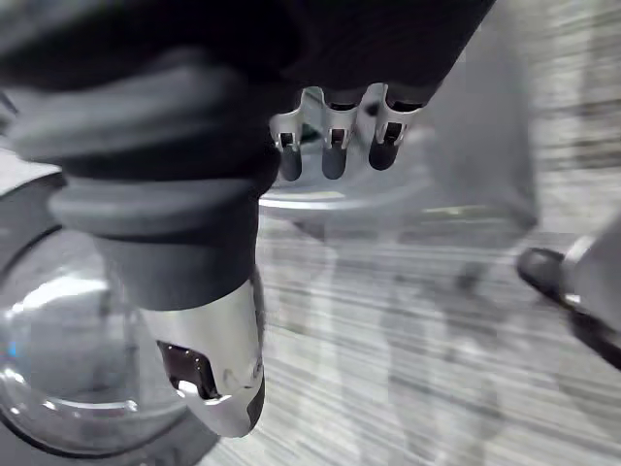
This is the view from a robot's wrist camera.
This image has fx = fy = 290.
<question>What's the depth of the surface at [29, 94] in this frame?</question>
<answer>45 millimetres</answer>
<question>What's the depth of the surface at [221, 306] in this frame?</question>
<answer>69 millimetres</answer>
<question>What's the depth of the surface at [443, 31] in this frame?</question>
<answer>67 millimetres</answer>
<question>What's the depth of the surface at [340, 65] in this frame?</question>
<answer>62 millimetres</answer>
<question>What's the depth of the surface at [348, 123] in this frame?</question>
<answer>163 millimetres</answer>
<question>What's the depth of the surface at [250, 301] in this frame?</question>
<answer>77 millimetres</answer>
